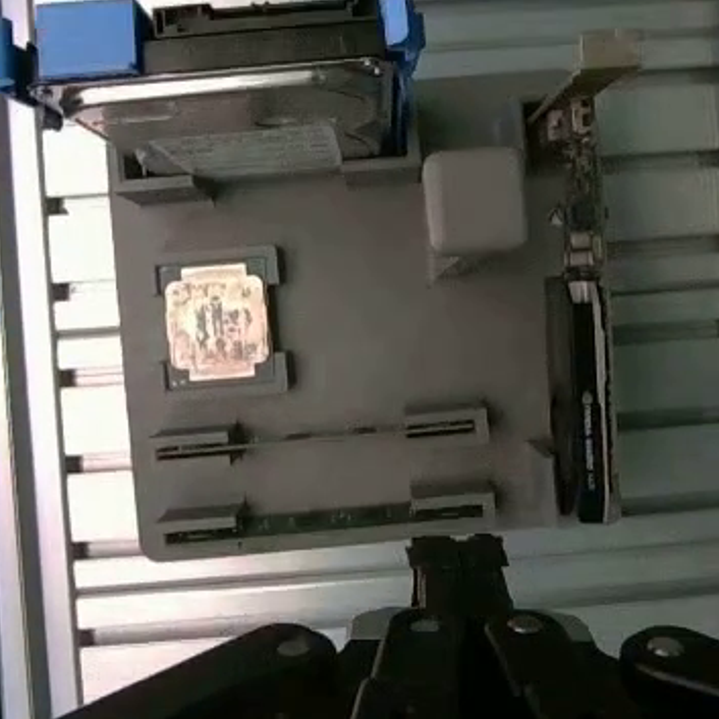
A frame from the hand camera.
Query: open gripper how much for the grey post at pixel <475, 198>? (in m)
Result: 0.028m.
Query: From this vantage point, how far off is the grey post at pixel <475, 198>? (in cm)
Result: 22.8cm.
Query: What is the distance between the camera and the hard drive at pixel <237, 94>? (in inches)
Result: 8.9in.
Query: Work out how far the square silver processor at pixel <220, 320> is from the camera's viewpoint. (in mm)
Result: 349mm.
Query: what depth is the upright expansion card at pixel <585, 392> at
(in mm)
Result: 290mm.
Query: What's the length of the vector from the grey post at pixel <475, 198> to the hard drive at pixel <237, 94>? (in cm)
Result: 7.3cm.
